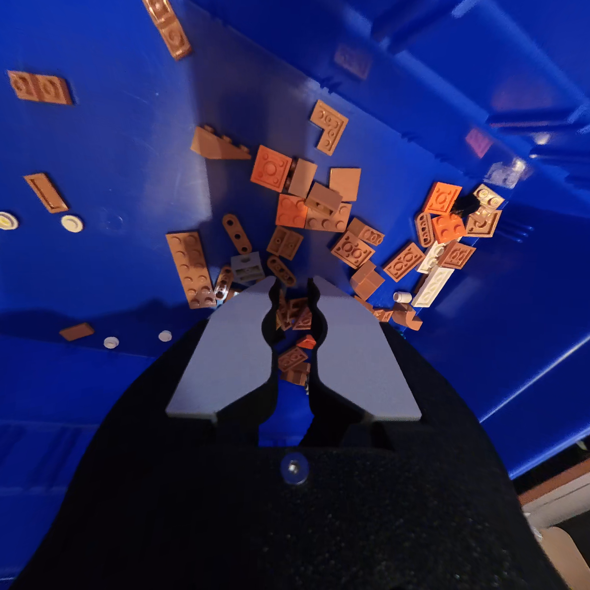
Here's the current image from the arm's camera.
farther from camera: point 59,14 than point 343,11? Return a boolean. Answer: True
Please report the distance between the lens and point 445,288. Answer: 7 in.
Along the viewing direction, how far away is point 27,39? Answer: 3 in.
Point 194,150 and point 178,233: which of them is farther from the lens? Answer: Point 178,233.
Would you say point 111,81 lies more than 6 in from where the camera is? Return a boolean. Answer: False
